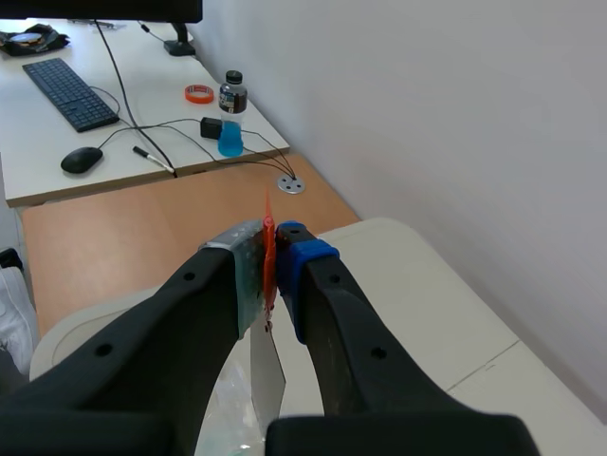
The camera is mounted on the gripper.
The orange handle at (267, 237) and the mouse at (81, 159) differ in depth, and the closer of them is the orange handle.
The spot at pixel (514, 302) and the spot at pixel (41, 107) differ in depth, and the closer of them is the spot at pixel (514, 302).
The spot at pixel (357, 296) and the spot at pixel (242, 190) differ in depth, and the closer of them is the spot at pixel (357, 296).
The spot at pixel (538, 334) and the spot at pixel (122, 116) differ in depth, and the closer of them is the spot at pixel (538, 334).
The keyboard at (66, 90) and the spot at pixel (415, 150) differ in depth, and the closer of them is the spot at pixel (415, 150).
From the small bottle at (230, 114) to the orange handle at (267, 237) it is 0.913m.
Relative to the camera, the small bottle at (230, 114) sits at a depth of 0.965m.
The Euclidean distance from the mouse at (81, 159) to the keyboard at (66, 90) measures 0.373m.
